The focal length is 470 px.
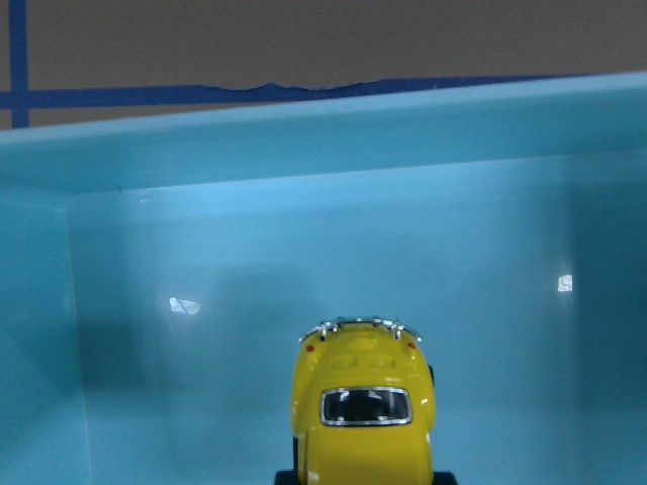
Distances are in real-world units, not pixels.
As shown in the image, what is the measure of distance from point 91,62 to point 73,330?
0.145 m

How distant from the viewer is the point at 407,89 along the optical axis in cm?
23.6

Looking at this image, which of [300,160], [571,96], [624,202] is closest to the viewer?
[571,96]

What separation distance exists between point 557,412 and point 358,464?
0.155 m

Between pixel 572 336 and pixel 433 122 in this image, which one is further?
pixel 572 336

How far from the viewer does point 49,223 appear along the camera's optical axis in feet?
0.797

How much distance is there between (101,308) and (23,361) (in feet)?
0.141

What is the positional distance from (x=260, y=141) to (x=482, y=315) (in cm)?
14.1

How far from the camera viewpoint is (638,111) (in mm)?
158

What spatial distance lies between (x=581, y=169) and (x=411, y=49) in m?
0.102

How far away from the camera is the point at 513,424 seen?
232mm

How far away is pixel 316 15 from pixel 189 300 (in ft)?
0.532

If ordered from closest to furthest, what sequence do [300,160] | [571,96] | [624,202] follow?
[571,96] → [300,160] → [624,202]

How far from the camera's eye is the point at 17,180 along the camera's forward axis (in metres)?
0.202

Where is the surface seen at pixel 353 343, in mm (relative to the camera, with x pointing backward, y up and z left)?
(-142, -31, -9)

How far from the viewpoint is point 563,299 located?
229 mm

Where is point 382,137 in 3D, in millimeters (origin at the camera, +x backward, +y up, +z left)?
(-172, 38, -22)

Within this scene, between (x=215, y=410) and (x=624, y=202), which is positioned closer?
(x=624, y=202)

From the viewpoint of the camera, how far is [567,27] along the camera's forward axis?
0.228 m

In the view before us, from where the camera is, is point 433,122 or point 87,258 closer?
point 433,122

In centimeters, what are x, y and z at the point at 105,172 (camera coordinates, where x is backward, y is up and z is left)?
(-20.1, 3.0, 9.4)

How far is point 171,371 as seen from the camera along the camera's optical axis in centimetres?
25.0

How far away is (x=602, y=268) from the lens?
22.7 cm
